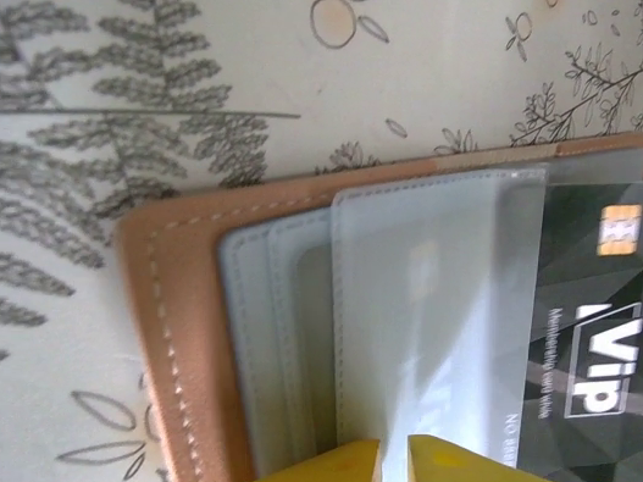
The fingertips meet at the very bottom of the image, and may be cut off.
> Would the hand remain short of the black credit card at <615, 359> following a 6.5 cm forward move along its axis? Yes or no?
no
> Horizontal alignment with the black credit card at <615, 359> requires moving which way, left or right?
right
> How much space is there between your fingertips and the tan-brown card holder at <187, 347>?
approximately 5 cm
